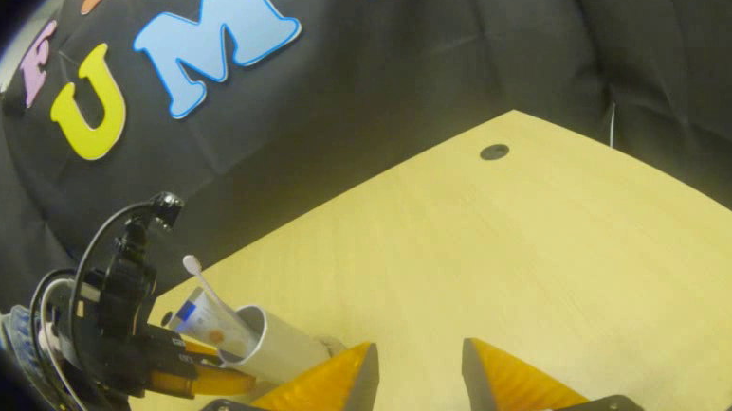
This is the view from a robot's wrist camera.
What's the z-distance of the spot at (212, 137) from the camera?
Roughly 615 millimeters.
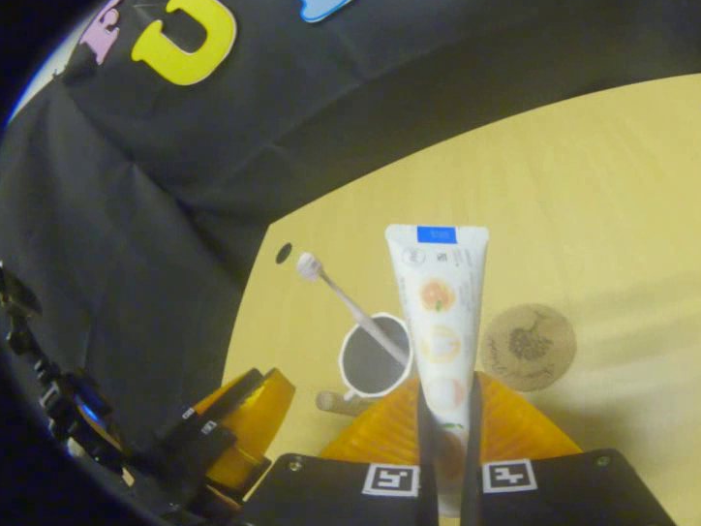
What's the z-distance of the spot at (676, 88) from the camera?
Roughly 215 millimeters.
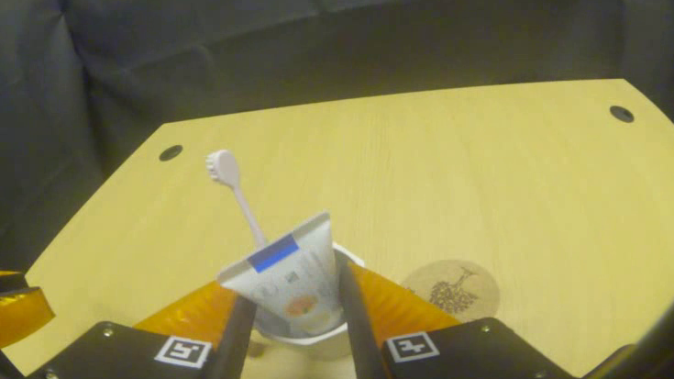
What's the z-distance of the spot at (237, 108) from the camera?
Roughly 656 millimeters.
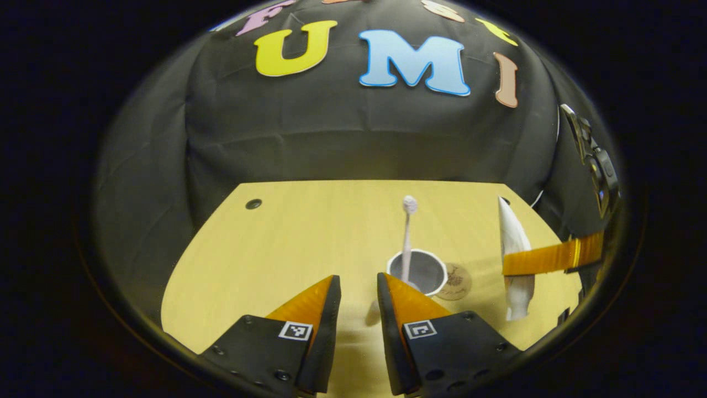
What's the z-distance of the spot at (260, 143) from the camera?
Roughly 615 millimeters.
